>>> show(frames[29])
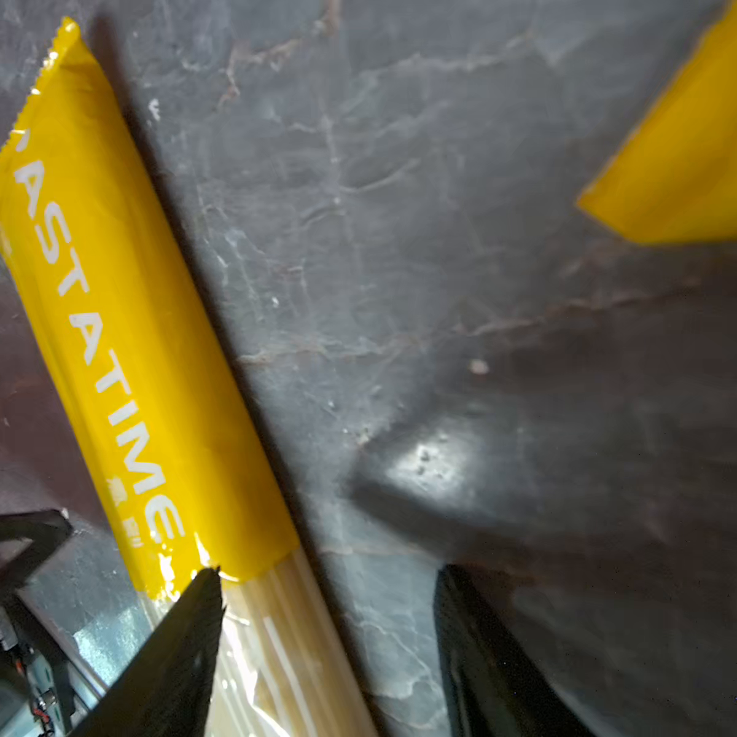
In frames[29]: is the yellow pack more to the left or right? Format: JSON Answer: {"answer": "left"}
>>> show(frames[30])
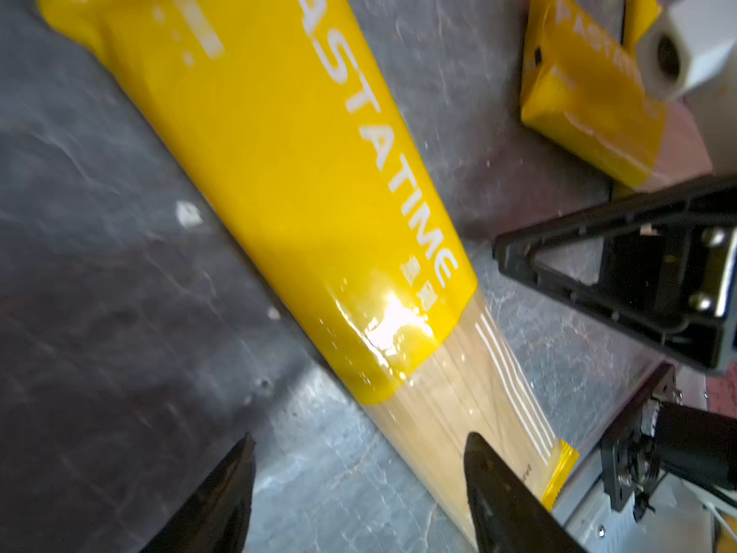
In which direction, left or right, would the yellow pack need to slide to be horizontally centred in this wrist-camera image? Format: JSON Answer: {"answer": "right"}
